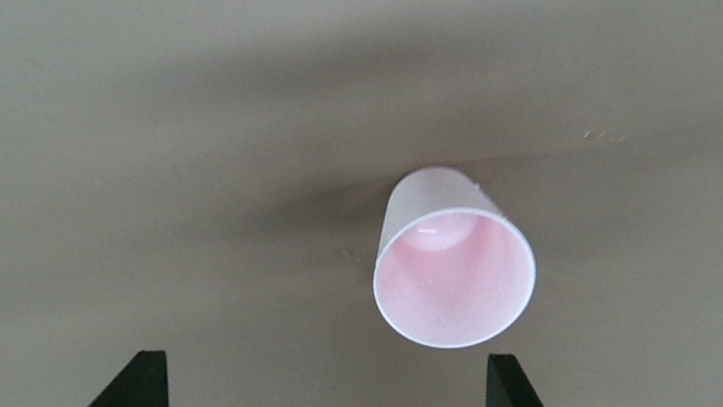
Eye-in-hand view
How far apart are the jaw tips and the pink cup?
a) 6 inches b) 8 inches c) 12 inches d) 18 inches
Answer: a)
